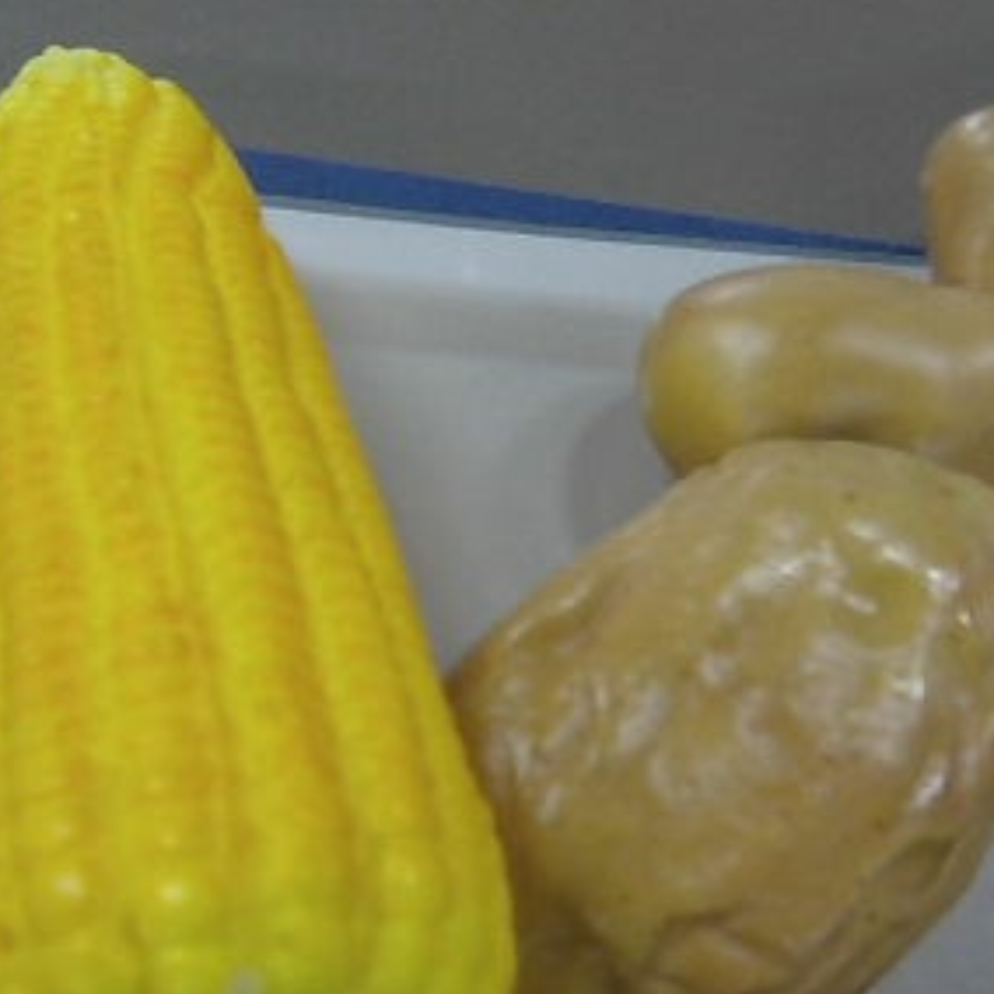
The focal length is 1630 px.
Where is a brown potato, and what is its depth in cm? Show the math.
Position in the image: (743, 729)
Opposite edges: (503, 624), (896, 957)
Span in pixels = √((896 − 503)² + (957 − 624)²) = 515 px
Real span ≈ 5.1 cm
Distance from the camera = focal length × real span ÷ span in pixels = 1630 × 5.1 ÷ 515 = 16.1 cm
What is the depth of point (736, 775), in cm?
14.9
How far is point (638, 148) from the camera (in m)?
0.27
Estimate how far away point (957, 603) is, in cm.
15.8
